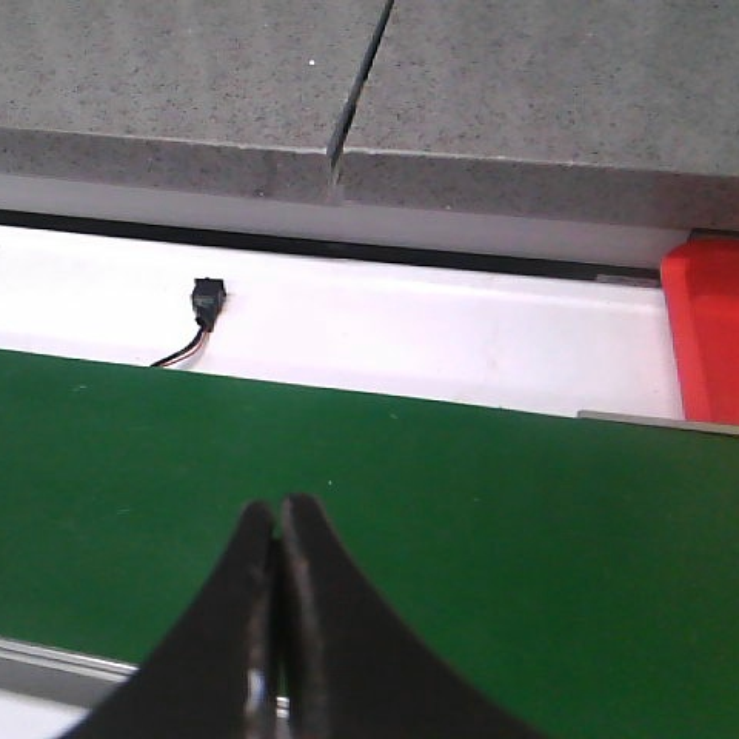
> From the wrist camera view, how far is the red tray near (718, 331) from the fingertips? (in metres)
0.443
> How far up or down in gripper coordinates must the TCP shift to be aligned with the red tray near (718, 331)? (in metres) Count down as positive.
0.081
